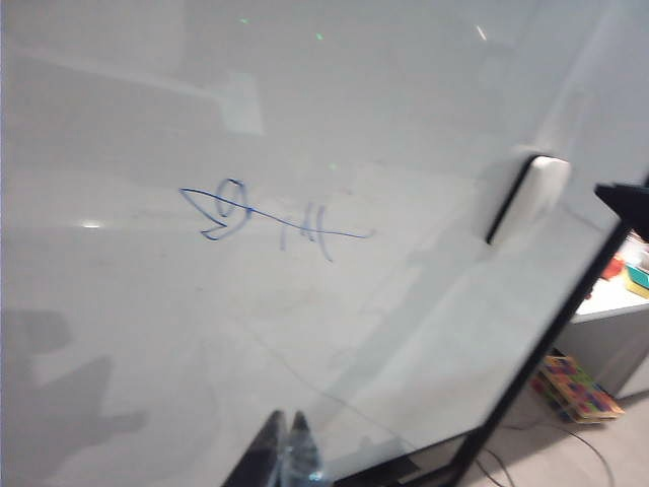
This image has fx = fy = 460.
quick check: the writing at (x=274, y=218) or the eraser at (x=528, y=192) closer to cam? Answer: the writing
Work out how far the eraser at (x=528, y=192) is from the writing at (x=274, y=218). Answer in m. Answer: 0.319 meters
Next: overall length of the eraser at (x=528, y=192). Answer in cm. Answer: 11.5 centimeters
